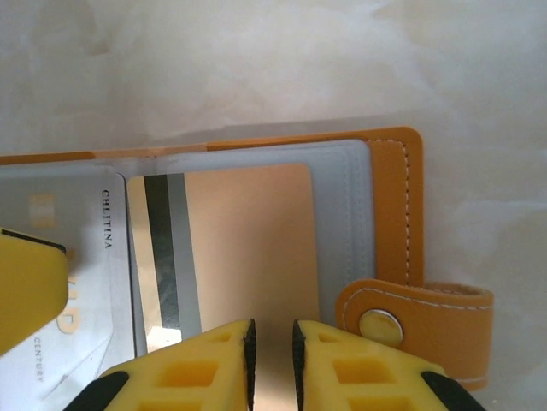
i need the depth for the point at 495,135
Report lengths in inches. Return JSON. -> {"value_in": 3.2}
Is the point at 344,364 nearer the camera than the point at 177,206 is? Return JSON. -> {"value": true}
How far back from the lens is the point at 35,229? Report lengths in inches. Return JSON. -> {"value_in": 4.3}
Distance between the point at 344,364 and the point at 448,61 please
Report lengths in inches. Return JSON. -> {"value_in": 3.0}
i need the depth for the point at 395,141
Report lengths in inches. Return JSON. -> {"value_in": 3.3}
